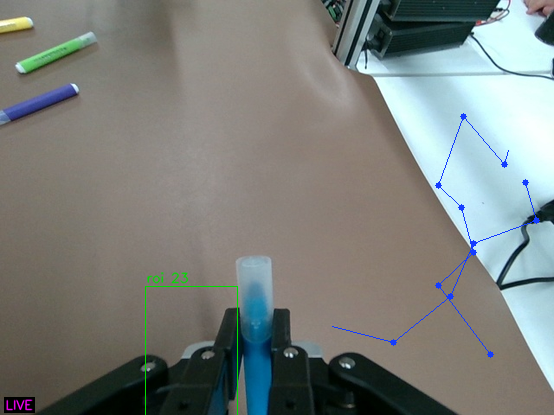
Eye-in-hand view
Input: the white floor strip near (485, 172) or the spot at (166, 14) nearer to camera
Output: The white floor strip near (485, 172) sits closer.
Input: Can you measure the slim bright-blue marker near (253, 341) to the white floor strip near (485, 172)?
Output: That's roughly 53.0 centimetres.
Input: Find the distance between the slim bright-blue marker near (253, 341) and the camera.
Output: The slim bright-blue marker near (253, 341) sits about 14.3 centimetres away.
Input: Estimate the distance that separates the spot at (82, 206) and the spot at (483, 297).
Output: It comes to 48.7 centimetres.
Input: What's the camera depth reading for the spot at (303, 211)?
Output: Its depth is about 43.0 centimetres.
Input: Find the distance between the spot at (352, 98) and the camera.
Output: Approximately 56.2 centimetres.
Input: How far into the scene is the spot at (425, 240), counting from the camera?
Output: 43.3 centimetres or so.
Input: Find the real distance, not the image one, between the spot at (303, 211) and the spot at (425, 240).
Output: I get 16.3 centimetres.
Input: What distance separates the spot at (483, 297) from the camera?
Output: That's 39.8 centimetres.
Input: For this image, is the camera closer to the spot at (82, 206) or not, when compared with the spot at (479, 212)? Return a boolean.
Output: true
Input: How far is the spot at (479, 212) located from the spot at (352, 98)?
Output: About 26.5 centimetres apart.
